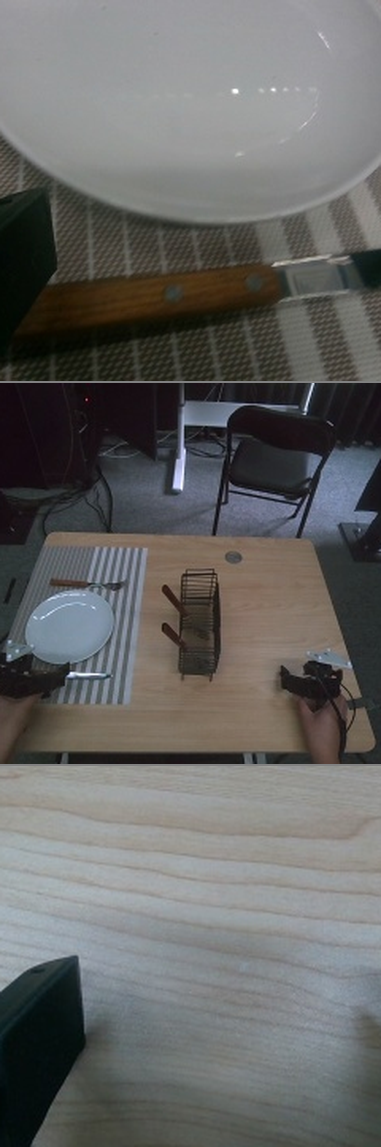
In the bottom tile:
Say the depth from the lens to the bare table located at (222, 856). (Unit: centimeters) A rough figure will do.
15 centimeters
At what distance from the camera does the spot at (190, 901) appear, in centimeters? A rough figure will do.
14 centimeters
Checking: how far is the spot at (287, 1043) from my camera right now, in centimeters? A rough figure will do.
12 centimeters
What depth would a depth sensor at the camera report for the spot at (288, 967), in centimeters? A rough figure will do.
13 centimeters
